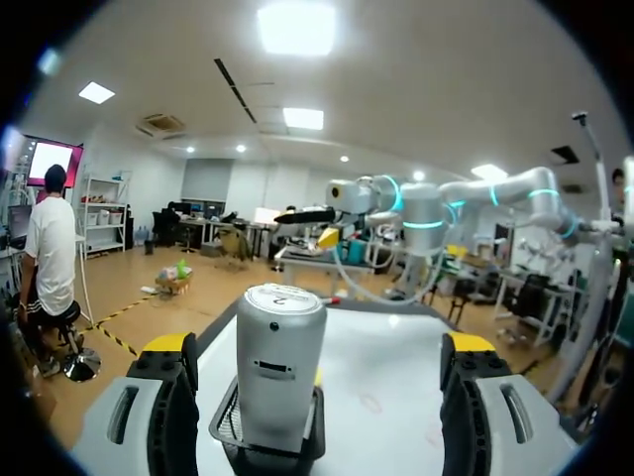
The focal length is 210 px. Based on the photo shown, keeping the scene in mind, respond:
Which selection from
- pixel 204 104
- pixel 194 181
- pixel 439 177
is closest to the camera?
pixel 204 104

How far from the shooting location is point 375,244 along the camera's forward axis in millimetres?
4788

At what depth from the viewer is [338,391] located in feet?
0.864

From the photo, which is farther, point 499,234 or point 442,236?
point 499,234

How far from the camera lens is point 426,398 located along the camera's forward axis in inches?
9.42

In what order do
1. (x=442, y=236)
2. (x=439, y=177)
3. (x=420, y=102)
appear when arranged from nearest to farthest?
(x=442, y=236), (x=420, y=102), (x=439, y=177)

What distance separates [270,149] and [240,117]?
1.364 meters

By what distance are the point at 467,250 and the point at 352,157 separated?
3.339m

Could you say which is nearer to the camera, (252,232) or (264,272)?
(264,272)

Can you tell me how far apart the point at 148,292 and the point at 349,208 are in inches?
102.28

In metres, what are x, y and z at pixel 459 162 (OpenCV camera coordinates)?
(2.594, -1.579, 3.133)

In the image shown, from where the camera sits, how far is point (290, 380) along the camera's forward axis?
9.0 centimetres

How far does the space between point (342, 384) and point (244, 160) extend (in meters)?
5.362

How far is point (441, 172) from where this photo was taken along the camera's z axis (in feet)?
12.714

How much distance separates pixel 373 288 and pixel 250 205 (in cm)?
336.3

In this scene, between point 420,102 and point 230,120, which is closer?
point 420,102

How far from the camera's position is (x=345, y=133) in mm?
3223

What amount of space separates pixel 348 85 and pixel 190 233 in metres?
4.600

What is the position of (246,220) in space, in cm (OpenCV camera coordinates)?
(-181.6, -59.5, 477.8)

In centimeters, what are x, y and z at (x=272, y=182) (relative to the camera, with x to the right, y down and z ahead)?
(-116.8, -148.5, 474.5)

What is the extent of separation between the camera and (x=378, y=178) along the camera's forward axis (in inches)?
19.16

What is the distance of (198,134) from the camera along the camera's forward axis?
3359mm

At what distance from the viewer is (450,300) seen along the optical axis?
125.96 inches
